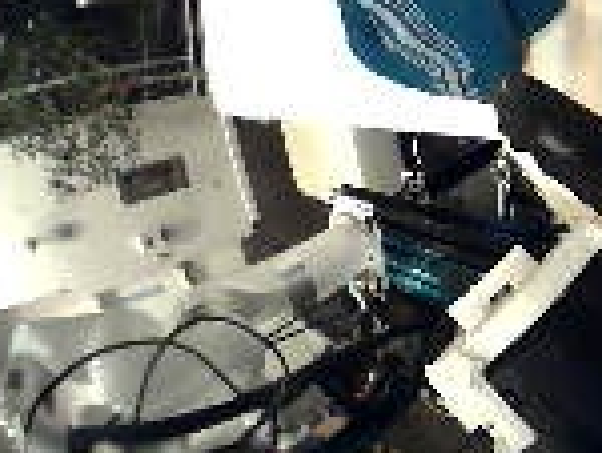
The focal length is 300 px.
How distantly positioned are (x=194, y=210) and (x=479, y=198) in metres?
3.206

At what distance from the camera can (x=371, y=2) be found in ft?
0.866

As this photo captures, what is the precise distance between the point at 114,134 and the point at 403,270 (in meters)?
2.312

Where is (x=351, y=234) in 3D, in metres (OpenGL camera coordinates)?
(0.081, -0.015, -0.510)

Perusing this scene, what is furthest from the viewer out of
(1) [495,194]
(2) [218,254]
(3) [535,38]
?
(2) [218,254]

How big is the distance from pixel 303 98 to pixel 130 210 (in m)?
3.078

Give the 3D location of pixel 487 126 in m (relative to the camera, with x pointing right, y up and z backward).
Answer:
(0.221, 0.112, -0.305)

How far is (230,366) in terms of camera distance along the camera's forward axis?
1.176ft

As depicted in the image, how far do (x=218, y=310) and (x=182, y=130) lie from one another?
3.255m

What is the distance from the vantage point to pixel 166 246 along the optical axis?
11.252 feet

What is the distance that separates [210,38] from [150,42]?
8.435ft

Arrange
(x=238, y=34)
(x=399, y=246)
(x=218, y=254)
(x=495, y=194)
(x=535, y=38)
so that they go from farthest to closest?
(x=218, y=254) > (x=238, y=34) > (x=495, y=194) > (x=399, y=246) > (x=535, y=38)

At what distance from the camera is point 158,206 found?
3.287 meters

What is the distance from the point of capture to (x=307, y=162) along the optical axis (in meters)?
1.523

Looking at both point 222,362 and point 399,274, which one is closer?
point 222,362

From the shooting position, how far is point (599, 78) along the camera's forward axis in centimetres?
17.0

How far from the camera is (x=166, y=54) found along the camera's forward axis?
312.5 cm

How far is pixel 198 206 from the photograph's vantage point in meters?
3.492

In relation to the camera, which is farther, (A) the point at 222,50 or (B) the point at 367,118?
(A) the point at 222,50

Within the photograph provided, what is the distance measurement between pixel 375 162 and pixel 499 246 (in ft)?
2.958

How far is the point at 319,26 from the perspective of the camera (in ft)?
1.666

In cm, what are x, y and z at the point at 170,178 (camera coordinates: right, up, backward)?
(-141.0, 44.4, -326.8)

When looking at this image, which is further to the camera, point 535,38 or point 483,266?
point 483,266
